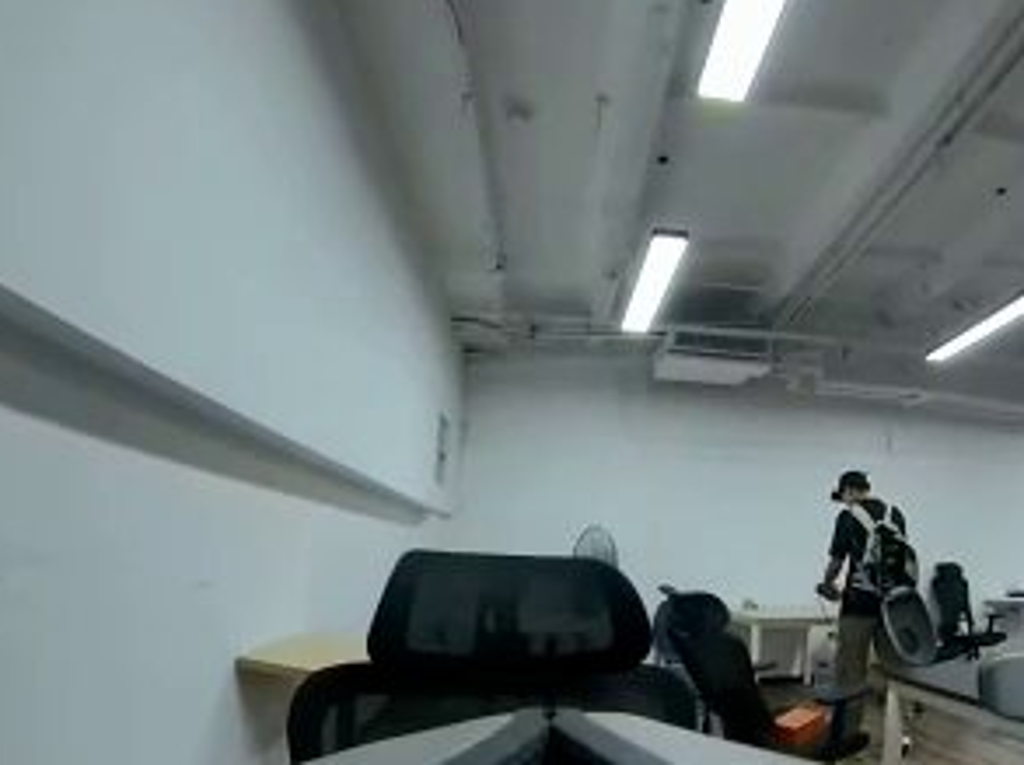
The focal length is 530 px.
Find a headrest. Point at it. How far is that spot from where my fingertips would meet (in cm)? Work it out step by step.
Where the fingertips would meet: at (572, 700), depth ≈ 11.0 cm
Headrest: at (515, 609), depth ≈ 65.6 cm
Forward = object depth - fingertip depth = 65.6 - 11.0 = 54.6 cm
Right of the fingertips ≈ -3.4 cm
Down from the fingertips ≈ 14.1 cm
Straight-line distance = sqrt(forward^2 + right^2 + down^2) = sqrt(54.6^2 + (-3.4)^2 + 14.1^2) = 56.5 cm
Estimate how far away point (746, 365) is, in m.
4.096
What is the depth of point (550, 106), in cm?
230.9
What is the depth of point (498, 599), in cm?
65.7
